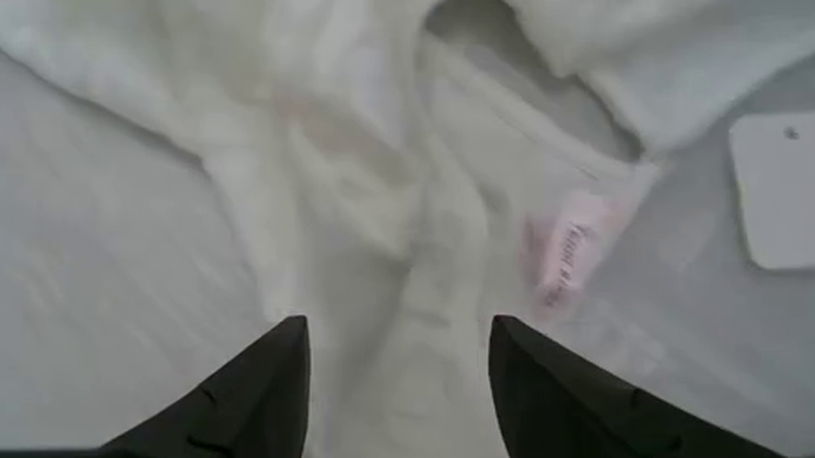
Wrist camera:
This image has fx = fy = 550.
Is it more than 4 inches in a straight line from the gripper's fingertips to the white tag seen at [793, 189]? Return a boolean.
True
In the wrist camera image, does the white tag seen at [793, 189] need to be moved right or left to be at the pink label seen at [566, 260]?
Left.
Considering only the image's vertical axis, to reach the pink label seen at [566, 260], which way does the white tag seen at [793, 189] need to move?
Down.
